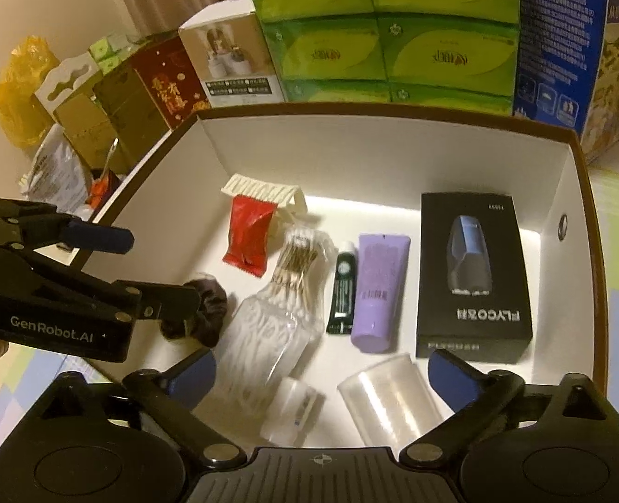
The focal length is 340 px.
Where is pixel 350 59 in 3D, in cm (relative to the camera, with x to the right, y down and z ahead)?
(4.3, -20.9, 33.4)

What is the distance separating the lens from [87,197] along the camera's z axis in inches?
39.58

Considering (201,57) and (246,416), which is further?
(201,57)

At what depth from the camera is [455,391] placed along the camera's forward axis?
0.105 m

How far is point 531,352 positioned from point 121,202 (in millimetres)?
360

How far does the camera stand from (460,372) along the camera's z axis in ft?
0.337

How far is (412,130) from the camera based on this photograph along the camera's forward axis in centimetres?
25.3

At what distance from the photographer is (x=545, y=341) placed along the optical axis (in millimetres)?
202

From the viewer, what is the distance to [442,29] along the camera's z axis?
0.261 meters

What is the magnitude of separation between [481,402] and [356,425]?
0.168 meters

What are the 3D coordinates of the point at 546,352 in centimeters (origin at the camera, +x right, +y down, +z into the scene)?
(16.6, 6.9, 19.5)

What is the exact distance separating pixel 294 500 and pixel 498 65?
1.182 feet

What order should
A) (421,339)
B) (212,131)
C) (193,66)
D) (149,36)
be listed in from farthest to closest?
(149,36)
(193,66)
(212,131)
(421,339)

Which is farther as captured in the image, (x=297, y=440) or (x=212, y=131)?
(x=212, y=131)

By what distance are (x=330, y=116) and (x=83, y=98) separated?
104.4 cm

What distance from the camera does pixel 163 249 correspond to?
1.046 feet

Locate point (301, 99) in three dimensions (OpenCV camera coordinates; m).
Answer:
(-0.011, -0.191, 0.408)

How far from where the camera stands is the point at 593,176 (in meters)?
0.300

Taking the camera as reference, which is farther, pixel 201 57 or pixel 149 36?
pixel 149 36

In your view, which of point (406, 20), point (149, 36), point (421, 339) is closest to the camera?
point (421, 339)

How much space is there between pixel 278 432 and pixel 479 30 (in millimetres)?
377

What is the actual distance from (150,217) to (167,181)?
0.128 feet

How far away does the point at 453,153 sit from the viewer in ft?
0.834
